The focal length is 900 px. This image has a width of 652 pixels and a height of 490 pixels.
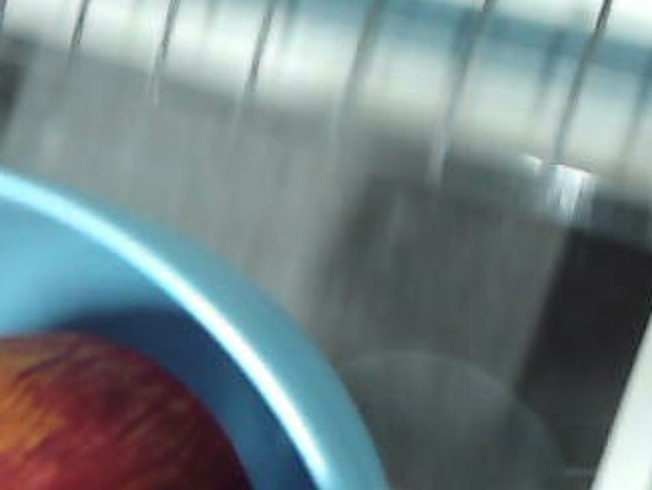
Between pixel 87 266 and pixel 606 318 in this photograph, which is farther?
pixel 606 318

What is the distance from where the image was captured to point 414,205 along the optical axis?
0.871 feet

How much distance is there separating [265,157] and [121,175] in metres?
0.050

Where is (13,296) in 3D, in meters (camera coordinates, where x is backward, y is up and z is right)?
(-0.146, -0.008, -0.049)

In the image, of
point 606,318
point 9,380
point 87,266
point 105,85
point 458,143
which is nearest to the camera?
point 9,380

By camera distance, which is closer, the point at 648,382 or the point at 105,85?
the point at 648,382

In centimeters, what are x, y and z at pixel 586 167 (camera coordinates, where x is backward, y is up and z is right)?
(-25.0, 2.1, 7.2)

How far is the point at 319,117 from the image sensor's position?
28.1 centimetres

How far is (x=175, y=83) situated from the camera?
0.300 meters

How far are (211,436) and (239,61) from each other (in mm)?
182

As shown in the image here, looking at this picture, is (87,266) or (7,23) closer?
(87,266)

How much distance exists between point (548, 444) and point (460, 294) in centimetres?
4.9

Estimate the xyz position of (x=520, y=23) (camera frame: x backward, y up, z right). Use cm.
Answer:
(-23.8, 5.7, 5.0)

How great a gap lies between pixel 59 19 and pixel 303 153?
0.335 ft

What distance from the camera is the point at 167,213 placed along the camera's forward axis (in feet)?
0.960

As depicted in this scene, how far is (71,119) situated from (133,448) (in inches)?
8.55

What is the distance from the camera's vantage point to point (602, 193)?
248mm

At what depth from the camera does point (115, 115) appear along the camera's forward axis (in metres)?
0.306

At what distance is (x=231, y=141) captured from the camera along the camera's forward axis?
0.290m

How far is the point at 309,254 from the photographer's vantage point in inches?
10.78

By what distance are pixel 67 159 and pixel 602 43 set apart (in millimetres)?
176

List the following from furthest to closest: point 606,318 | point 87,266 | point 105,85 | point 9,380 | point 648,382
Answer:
point 105,85, point 606,318, point 648,382, point 87,266, point 9,380

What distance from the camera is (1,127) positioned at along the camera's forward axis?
32.0 cm
